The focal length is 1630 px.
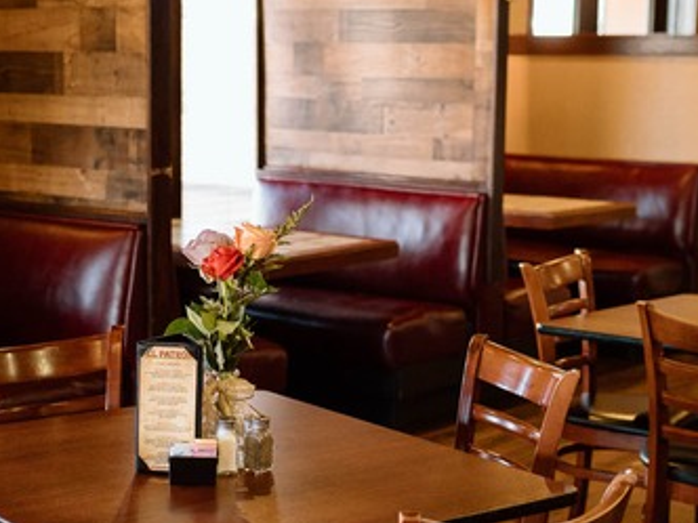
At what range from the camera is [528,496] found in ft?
8.68

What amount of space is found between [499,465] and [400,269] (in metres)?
3.53

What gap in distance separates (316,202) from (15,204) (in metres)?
1.69

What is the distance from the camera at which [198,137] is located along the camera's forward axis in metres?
7.34

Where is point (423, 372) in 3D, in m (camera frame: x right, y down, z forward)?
(0.28, 0.42, 6.12)

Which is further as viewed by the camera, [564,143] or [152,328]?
[564,143]

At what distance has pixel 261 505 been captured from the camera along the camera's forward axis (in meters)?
2.56

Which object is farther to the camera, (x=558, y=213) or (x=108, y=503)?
(x=558, y=213)

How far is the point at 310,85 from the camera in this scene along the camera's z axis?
667 cm

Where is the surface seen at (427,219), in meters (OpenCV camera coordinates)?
(0.30, -0.16, 6.25)

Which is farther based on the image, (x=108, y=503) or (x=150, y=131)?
(x=150, y=131)

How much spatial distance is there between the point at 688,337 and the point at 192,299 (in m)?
2.54

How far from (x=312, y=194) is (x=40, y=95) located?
1.72m

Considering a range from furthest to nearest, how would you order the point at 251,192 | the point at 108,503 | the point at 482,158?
the point at 251,192, the point at 482,158, the point at 108,503

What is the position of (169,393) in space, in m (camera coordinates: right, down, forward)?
(-0.30, 0.22, 2.69)

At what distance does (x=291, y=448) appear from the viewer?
2923 millimetres

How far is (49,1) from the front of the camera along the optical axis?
5.10m

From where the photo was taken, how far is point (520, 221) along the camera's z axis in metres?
6.75

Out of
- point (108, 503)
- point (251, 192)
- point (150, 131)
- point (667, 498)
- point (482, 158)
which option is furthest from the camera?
point (251, 192)

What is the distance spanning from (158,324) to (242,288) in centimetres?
218

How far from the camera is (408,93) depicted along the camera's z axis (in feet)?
20.7

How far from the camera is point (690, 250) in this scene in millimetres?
7947

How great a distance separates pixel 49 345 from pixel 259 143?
369 cm
